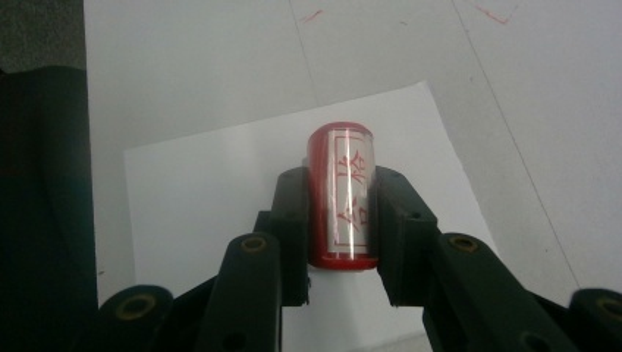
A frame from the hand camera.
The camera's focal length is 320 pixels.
* **the surface at column 43, row 241 depth from viewpoint:** 18.7 centimetres
* **the red stamp @ column 342, row 198 to the surface at column 295, row 235 dist:** 2.1 centimetres
* **range the surface at column 568, row 28 to the surface at column 87, row 31:** 26.1 centimetres
* **distance from camera to the red stamp @ column 342, row 198:** 9.1 centimetres
* **the surface at column 87, row 31 camera depth:** 16.1 centimetres
* **lens-to-surface at column 568, row 28 distance:** 18.0 centimetres
* **distance camera to the surface at column 295, row 235:** 7.6 centimetres
